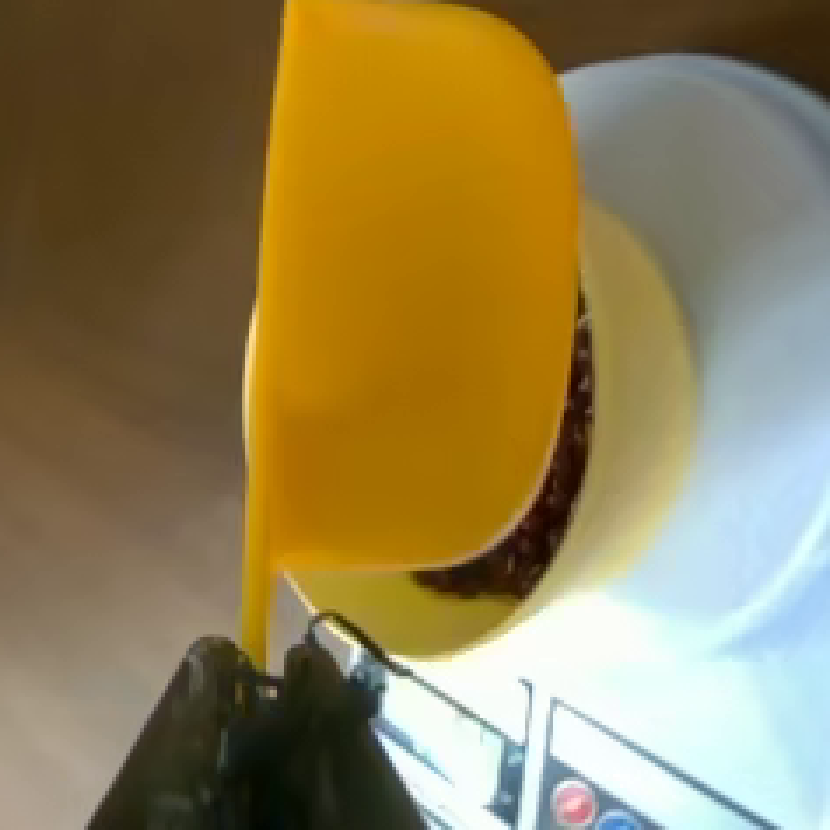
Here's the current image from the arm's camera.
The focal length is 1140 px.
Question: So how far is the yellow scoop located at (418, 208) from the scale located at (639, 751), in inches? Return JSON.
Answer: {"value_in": 8.4}

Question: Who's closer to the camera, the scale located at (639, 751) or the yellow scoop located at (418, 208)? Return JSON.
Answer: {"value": "yellow scoop"}

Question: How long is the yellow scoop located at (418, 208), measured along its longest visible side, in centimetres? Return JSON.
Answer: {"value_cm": 5.5}

